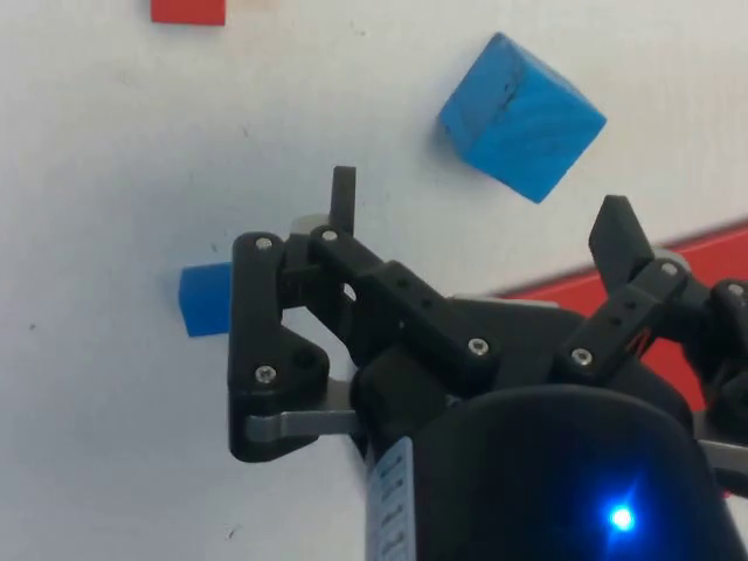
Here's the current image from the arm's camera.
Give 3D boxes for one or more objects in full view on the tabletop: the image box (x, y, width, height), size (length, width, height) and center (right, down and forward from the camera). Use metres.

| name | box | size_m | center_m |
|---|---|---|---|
| blue wooden cube | [439, 34, 168, 168] | [0.051, 0.050, 0.053] | [0.068, -0.080, 0.340] |

